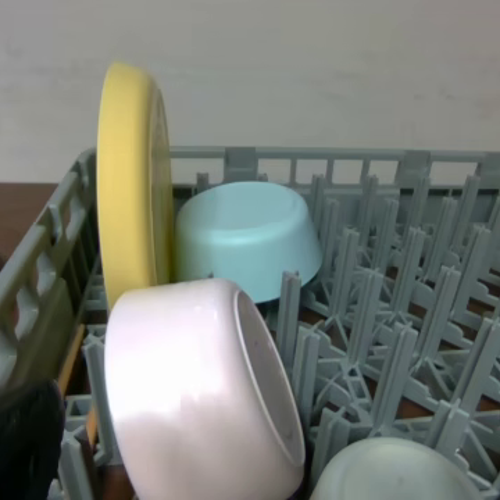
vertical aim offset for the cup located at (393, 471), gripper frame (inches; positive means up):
-2.3
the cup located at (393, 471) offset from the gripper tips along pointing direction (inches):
1.3
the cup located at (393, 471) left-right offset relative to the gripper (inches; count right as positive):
1.5
